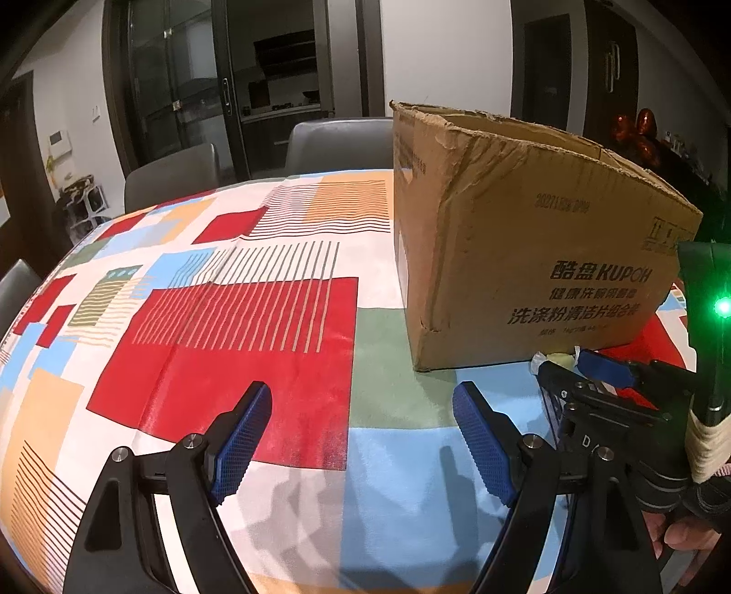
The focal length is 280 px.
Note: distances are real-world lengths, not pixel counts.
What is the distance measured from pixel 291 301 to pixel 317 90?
3474mm

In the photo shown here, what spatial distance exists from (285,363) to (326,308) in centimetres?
6.2

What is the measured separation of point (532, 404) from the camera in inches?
6.30

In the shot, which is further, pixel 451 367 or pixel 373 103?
pixel 373 103

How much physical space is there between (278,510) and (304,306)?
0.540 ft

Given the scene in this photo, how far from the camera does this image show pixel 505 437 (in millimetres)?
78

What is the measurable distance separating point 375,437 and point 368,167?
0.561 m

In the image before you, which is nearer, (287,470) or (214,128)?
(287,470)

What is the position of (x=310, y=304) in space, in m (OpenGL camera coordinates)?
(-0.045, 0.006, -0.242)

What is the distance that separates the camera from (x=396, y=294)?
246 mm

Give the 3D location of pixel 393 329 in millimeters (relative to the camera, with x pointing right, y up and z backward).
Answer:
(24, -14, -217)

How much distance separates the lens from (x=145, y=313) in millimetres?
247

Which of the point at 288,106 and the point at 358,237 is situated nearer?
the point at 358,237

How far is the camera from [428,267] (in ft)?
0.431

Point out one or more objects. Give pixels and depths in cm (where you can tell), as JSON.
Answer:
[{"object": "table", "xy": [183, 320], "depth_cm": 23.5}, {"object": "candy", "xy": [563, 361]}, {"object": "box", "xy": [526, 256], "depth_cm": 11.5}]

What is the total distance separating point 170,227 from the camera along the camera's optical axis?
0.414 meters

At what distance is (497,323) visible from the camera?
0.149 m

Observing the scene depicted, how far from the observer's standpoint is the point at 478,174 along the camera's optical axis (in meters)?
0.089
